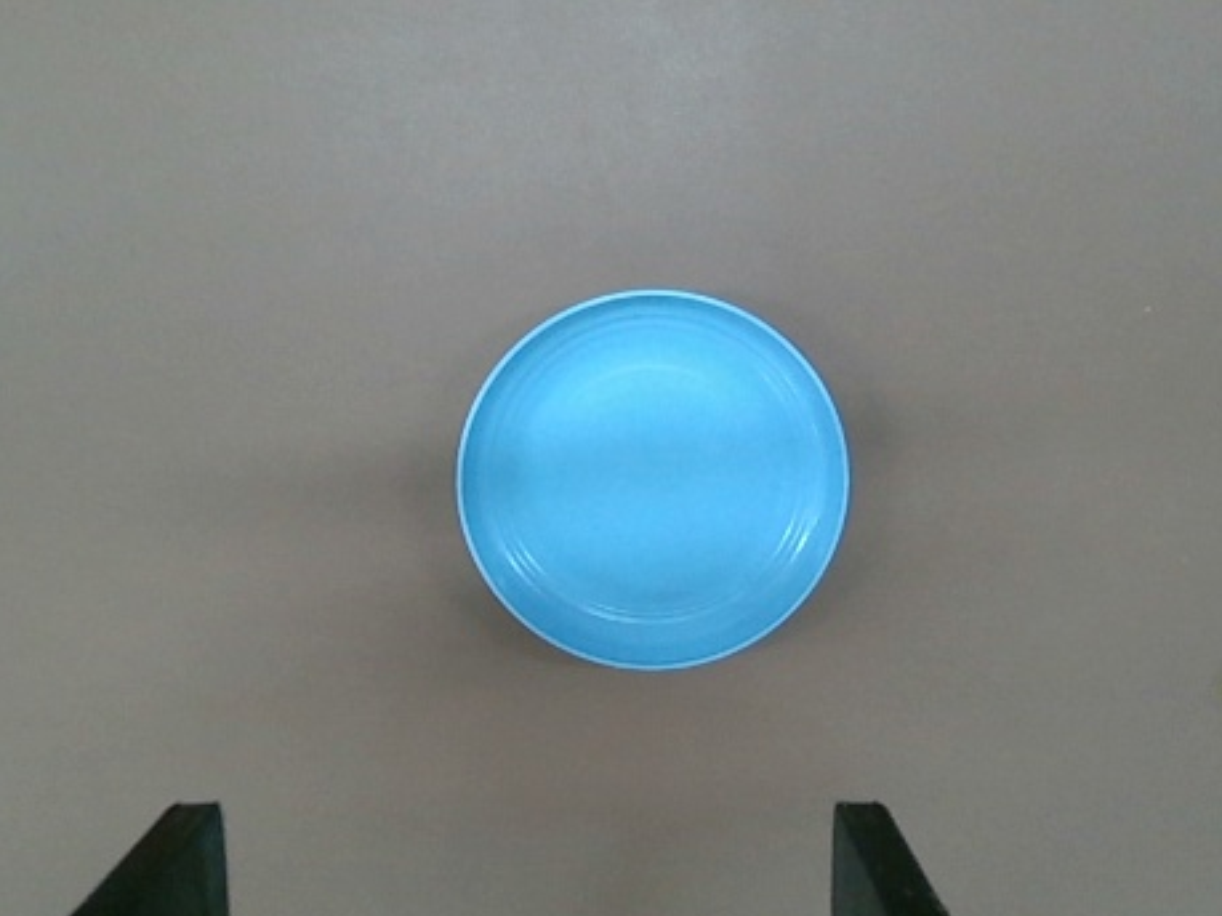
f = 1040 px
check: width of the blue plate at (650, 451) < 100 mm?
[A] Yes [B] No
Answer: [B]
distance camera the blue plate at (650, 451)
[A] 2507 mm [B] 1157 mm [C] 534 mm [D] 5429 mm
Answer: [C]
